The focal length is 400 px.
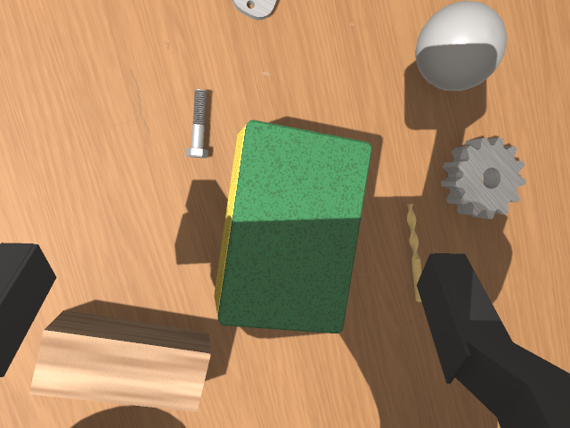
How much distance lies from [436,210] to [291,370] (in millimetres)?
124

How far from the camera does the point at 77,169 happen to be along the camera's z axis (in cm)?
18.9

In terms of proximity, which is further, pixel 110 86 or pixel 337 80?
pixel 337 80

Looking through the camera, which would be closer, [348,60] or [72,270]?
[72,270]

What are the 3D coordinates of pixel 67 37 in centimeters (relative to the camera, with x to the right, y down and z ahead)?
(-10.1, -8.2, 18.4)

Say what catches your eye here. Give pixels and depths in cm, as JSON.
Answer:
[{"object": "bolt", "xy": [198, 127], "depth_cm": 19.2}, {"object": "gear", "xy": [494, 177], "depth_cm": 23.0}, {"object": "block", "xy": [121, 362], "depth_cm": 17.5}, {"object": "ball", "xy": [460, 45], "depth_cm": 18.6}, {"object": "sponge", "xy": [290, 229], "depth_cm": 17.3}]

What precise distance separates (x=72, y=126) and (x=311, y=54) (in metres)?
0.124

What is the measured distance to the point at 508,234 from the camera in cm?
24.6

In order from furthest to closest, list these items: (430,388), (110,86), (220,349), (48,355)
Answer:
(430,388)
(220,349)
(110,86)
(48,355)

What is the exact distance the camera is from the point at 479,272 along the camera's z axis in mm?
244

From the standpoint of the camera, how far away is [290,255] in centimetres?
17.4

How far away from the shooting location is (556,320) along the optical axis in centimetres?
26.0

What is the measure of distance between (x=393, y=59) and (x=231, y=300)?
0.156 metres

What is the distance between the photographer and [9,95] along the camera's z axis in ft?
0.592

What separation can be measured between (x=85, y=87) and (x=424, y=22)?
7.17 inches

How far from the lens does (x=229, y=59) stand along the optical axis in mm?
201

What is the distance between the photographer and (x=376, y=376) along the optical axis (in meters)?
0.233

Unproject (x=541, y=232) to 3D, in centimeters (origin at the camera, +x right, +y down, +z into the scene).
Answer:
(16.3, 1.2, 25.2)
